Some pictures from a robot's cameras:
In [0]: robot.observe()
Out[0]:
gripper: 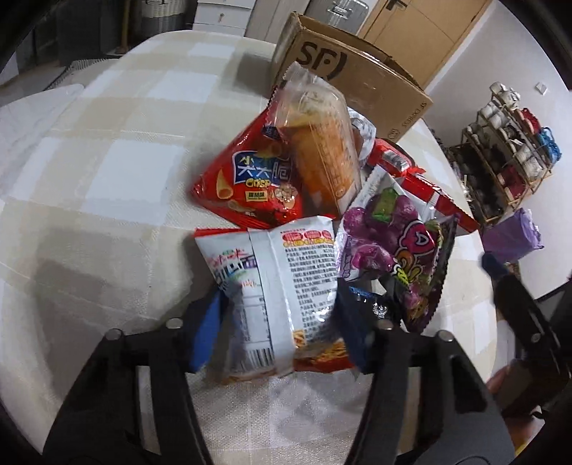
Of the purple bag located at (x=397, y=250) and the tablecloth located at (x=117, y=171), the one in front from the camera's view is the purple bag.
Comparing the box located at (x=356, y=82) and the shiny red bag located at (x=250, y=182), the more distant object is the box.
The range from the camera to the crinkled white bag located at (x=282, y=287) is eleven centimetres.
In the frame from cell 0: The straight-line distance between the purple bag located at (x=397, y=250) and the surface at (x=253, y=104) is twenty-seven centimetres.
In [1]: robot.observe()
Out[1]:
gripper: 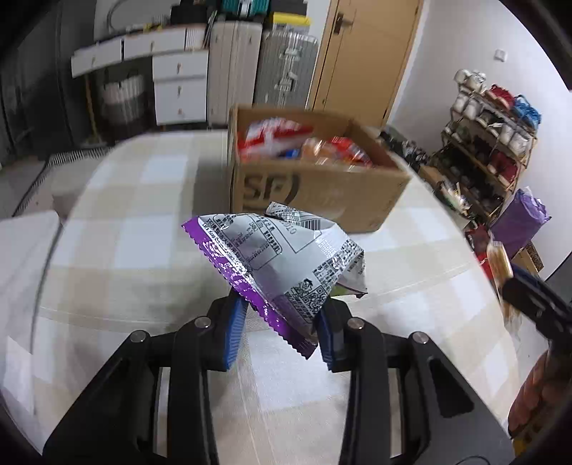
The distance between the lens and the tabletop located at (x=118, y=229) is twenty-two centimetres.
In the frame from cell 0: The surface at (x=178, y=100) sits twenty-four centimetres from the camera.
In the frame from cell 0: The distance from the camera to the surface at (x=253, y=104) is twenty-eight centimetres.
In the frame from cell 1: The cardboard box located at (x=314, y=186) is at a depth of nineteen centimetres.
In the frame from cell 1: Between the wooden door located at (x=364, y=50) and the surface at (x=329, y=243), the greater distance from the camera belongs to the wooden door located at (x=364, y=50).
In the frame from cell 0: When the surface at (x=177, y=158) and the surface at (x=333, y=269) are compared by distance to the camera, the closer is the surface at (x=333, y=269).
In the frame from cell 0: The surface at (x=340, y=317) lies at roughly ten centimetres from the camera.
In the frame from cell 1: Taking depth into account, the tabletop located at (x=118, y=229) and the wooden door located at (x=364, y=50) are two hundred sixty-three centimetres apart.
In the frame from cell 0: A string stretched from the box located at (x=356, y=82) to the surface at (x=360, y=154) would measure fifteen centimetres.
